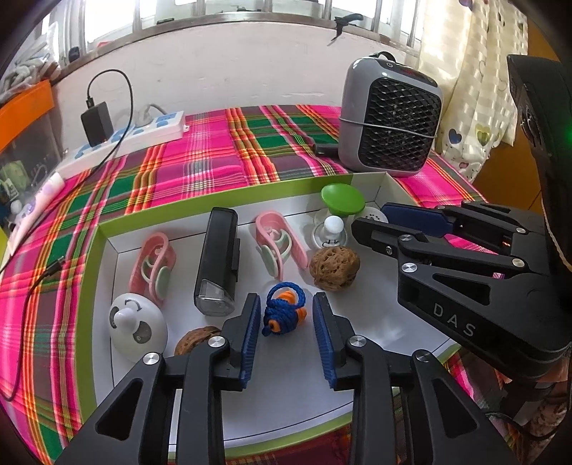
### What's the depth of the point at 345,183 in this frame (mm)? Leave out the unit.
160

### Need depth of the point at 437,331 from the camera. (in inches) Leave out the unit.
4.7

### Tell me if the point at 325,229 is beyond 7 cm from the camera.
Yes.

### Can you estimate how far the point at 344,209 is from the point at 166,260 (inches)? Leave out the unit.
4.8

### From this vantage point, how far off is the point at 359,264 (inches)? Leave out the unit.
5.0

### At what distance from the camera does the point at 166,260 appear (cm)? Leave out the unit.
12.8

